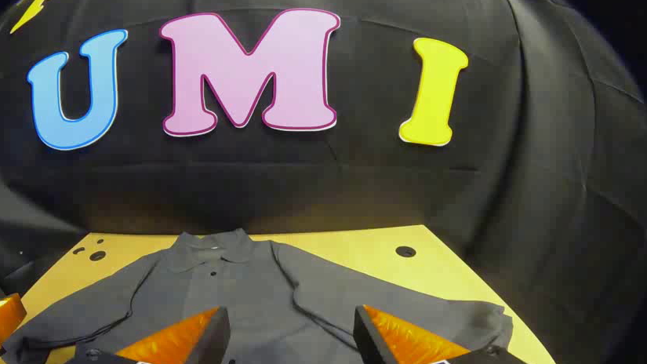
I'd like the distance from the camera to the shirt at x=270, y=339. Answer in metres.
0.309 metres.
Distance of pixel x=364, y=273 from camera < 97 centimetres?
Yes.
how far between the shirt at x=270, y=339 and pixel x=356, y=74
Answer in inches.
22.9 inches.
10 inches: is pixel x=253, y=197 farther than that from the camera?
Yes.
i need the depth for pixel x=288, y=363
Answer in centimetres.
26.2 centimetres.
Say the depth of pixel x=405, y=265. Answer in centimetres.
54.0 centimetres.
